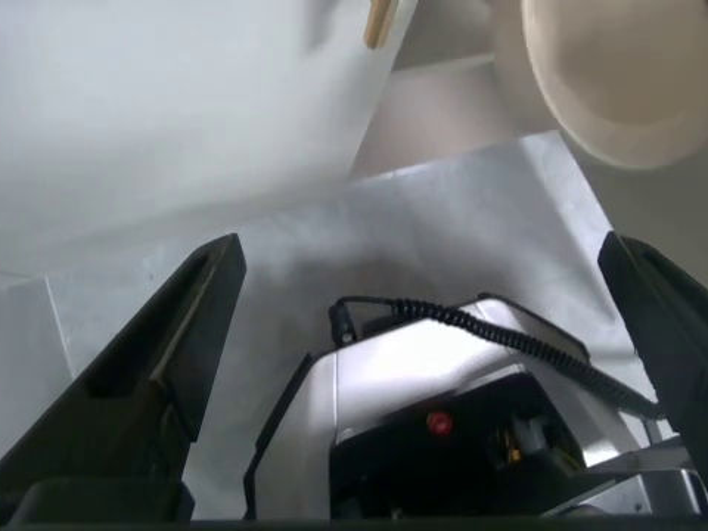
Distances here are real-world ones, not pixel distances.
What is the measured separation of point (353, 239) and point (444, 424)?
33.9cm

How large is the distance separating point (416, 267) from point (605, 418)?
353mm

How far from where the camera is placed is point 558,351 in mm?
577

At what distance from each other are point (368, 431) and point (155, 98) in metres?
0.402

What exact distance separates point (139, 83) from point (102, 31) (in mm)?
46

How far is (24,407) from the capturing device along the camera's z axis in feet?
1.913

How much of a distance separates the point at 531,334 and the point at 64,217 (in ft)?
1.663

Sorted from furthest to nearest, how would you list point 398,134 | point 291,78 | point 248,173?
point 398,134, point 248,173, point 291,78

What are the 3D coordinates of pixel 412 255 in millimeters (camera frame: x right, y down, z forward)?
(97, -16, 788)

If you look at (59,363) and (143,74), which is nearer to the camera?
(143,74)

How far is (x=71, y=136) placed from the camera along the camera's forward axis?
284 mm

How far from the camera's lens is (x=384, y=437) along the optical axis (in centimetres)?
53.5

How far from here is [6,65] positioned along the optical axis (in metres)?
0.208

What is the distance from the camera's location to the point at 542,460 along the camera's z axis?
50.7 cm

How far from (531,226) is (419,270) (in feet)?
0.715

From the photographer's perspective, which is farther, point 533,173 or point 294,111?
point 533,173

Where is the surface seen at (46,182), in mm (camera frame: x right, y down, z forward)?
(-207, -56, 339)

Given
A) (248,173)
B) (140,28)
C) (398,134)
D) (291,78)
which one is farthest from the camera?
(398,134)

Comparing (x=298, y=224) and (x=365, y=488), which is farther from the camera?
(x=298, y=224)

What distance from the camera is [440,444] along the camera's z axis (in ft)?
1.768

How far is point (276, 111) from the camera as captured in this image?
0.340m

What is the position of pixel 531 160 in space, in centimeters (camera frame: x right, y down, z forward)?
(31.1, -18.4, 81.7)

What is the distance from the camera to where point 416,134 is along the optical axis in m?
0.684
